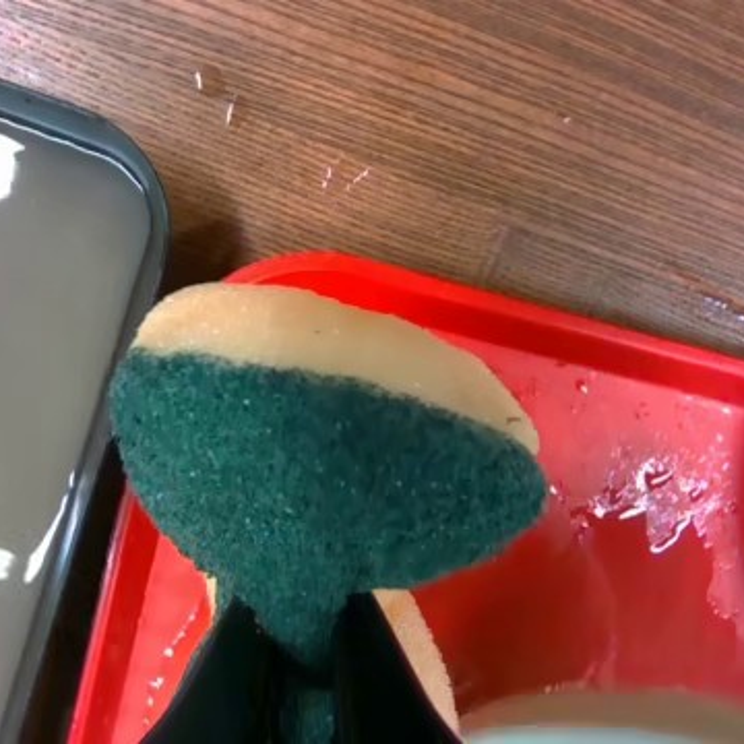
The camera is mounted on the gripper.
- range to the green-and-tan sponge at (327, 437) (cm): 8.6
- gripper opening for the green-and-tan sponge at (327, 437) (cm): 5.3
